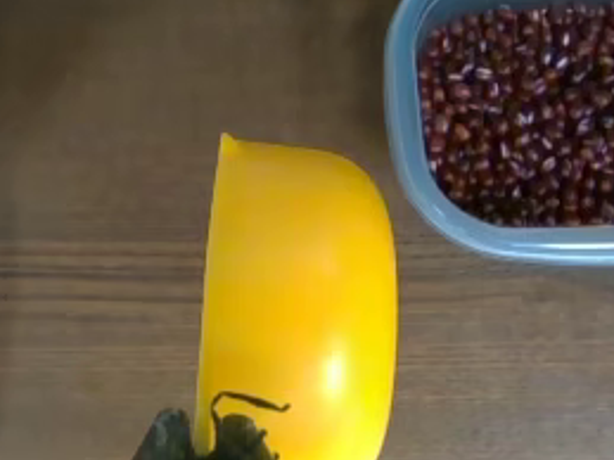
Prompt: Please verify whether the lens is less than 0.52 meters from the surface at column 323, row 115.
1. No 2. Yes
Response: 2

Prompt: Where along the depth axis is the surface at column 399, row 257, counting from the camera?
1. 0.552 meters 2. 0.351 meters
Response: 2

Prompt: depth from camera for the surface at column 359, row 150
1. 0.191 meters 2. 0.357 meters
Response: 2

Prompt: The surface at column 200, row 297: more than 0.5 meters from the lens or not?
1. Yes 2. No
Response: 2

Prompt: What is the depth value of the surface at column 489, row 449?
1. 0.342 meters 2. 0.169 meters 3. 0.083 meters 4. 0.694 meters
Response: 1

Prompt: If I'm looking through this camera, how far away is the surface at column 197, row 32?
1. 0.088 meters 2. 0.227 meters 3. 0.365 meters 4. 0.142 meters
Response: 3

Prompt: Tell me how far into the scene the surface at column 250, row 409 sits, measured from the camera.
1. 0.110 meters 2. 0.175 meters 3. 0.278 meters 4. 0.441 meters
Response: 1

